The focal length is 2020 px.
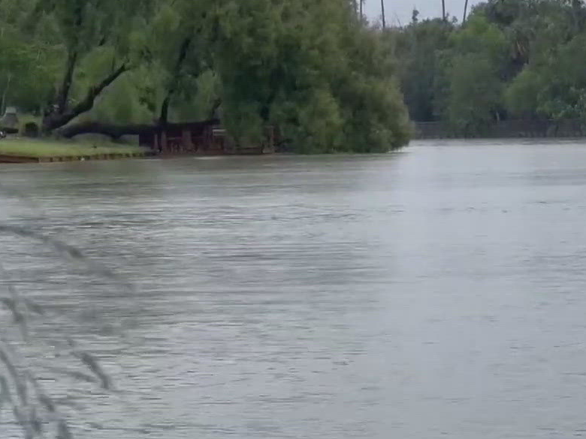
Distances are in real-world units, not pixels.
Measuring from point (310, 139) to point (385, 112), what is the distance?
11.1ft

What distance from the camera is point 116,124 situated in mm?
77843

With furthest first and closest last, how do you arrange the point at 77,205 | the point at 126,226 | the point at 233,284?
the point at 77,205 > the point at 126,226 > the point at 233,284

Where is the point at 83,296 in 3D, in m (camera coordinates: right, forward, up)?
(-1.56, 15.09, -0.57)

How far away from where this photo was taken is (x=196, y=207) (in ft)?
97.8

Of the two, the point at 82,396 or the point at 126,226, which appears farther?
the point at 126,226

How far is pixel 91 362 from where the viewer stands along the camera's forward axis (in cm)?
264

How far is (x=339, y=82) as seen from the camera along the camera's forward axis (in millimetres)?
72110

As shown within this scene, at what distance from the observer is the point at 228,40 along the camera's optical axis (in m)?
71.5

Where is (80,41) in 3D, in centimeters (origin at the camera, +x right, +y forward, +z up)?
(-770, 7356, 645)

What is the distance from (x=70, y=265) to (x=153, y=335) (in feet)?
22.2

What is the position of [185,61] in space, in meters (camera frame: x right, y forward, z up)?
(-3.96, 74.57, 5.83)

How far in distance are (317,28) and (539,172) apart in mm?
24835

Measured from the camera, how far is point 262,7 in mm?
70980

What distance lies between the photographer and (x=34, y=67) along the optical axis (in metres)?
79.8

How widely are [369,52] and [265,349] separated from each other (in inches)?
2433

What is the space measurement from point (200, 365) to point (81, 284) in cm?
542

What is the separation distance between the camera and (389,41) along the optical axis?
75.6 meters

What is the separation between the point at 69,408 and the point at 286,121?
205 ft

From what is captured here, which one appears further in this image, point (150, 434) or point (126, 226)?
point (126, 226)

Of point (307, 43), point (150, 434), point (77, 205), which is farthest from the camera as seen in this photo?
point (307, 43)

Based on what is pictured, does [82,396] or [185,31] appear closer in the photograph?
[82,396]

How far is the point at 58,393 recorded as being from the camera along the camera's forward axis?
10.2 metres
